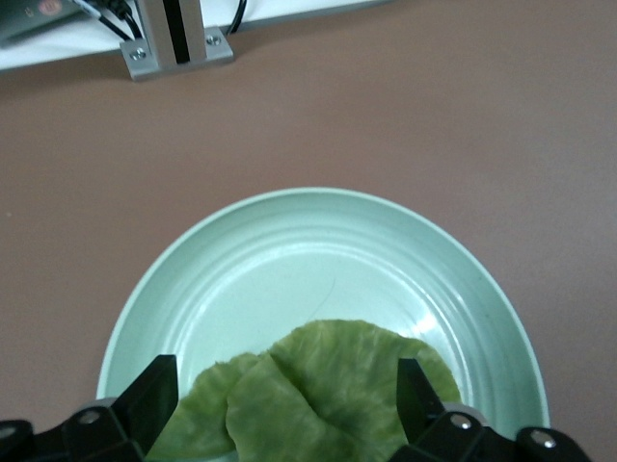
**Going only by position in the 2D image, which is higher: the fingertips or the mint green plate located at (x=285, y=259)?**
The mint green plate located at (x=285, y=259).

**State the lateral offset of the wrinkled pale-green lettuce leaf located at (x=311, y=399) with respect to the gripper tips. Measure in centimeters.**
Right: 1.0 cm.

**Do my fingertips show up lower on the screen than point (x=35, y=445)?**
No.

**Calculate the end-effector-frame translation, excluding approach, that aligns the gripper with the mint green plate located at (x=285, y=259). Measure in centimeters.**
Left: 0.4 cm; up: 4.4 cm.

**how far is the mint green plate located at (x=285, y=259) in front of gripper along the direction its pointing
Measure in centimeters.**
Roughly 5.2 cm.

